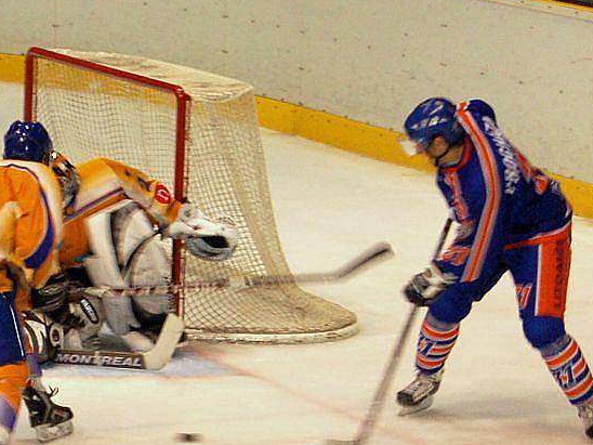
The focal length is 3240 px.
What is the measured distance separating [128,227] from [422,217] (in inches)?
196

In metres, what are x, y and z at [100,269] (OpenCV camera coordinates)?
(-0.71, 0.17, 11.63)

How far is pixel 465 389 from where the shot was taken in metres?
11.3

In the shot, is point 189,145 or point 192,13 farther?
point 192,13

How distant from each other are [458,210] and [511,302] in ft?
12.3

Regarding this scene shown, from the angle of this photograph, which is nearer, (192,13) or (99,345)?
(99,345)

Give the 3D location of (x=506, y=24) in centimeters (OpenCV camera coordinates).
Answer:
(112, -106, 1729)

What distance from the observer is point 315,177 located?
18.2 meters

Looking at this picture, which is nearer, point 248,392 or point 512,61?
point 248,392

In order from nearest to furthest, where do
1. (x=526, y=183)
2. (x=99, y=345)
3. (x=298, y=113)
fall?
(x=526, y=183) → (x=99, y=345) → (x=298, y=113)

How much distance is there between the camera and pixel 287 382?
11.3 m

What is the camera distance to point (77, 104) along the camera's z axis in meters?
13.5

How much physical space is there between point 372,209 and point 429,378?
6.16 metres

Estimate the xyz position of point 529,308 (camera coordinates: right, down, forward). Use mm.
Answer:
(717, 263, 9969)

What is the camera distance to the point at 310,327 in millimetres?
12388

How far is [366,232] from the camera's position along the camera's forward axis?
15.9 m

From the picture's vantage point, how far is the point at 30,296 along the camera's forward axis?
10.8 meters

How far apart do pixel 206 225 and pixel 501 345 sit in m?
1.53

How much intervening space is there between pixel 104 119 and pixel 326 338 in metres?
1.65

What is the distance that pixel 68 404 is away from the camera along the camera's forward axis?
10.7 metres

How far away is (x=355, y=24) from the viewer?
19245 millimetres

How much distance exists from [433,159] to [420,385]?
107cm

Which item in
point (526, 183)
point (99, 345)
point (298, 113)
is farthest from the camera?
point (298, 113)
